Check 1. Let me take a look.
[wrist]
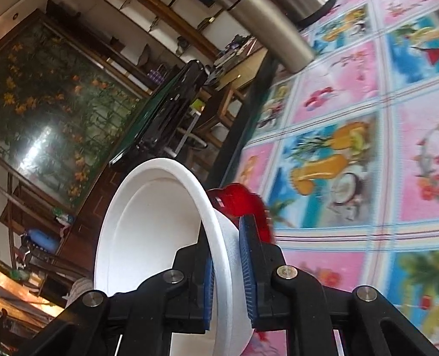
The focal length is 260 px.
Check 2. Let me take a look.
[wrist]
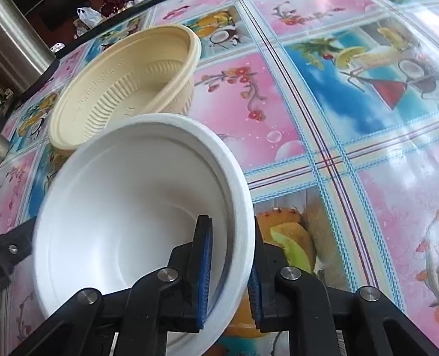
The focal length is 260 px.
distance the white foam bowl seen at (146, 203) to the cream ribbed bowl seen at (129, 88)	0.148 metres
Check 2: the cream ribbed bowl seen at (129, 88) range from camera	0.248 metres
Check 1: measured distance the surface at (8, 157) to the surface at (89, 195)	1.074 metres
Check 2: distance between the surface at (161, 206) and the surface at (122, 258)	0.042 metres
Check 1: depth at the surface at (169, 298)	0.075 metres
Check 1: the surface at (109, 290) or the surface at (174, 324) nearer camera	The surface at (174, 324)
